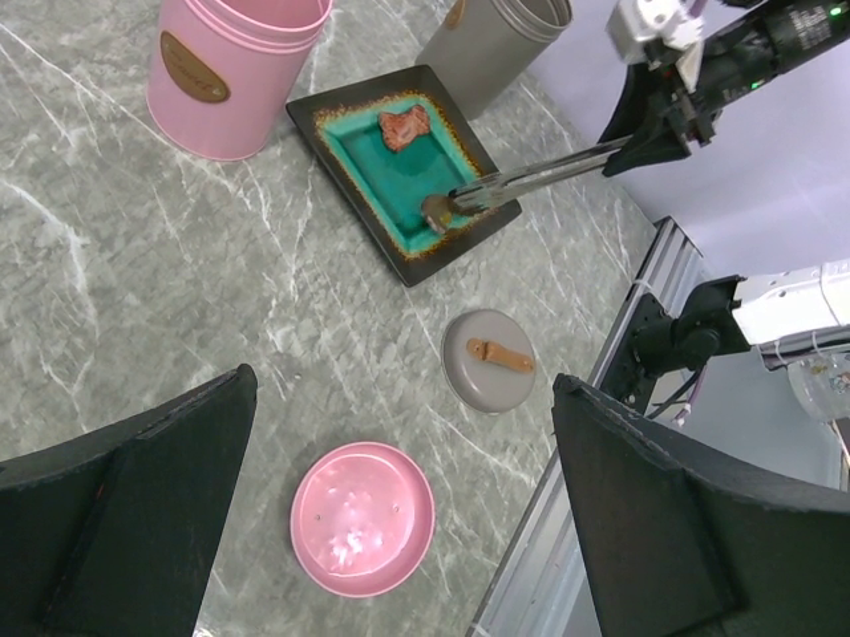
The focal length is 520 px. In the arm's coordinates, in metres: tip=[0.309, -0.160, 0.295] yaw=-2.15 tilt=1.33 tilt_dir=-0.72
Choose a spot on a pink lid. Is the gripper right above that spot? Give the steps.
Pink lid: at (361, 523)
Where the gripper would land: (216, 478)
Error right in the image ≈ 0.114 m
Error up in the image ≈ -0.027 m
Image right, in the arm's axes = (cos(yaw), sin(yaw)) = (cos(-2.15), sin(-2.15)) = (-0.547, -0.837)
Image up, in the arm's axes = (-sin(yaw), cos(yaw)) = (0.837, -0.547)
Move = error right × image right + error up × image up = 0.114 × (-0.547, -0.837) + (-0.027) × (0.837, -0.547) = (-0.085, -0.081) m
Target = tip + move = (0.309, -0.160) + (-0.085, -0.081) = (0.224, -0.241) m
Distance to move = √((-0.085)² + (-0.081)²) = 0.117 m
Lined up (within 0.02 m)? 0.117 ≥ 0.02, so no
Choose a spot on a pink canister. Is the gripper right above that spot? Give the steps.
Pink canister: at (229, 56)
Where the gripper would land: (216, 478)
Error right in the image ≈ -0.059 m, after correcting for the viewing angle (in raw pixels, the point is right of the landing spot)
Error up in the image ≈ 0.255 m
Image right, in the arm's axes = (cos(yaw), sin(yaw)) = (cos(-2.15), sin(-2.15)) = (-0.547, -0.837)
Image up, in the arm's axes = (-sin(yaw), cos(yaw)) = (0.837, -0.547)
Move = error right × image right + error up × image up = -0.059 × (-0.547, -0.837) + 0.255 × (0.837, -0.547) = (0.246, -0.090) m
Target = tip + move = (0.309, -0.160) + (0.246, -0.090) = (0.555, -0.250) m
Distance to move = √(0.246² + (-0.090)²) = 0.262 m
Lined up (within 0.02 m)? 0.262 ≥ 0.02, so no
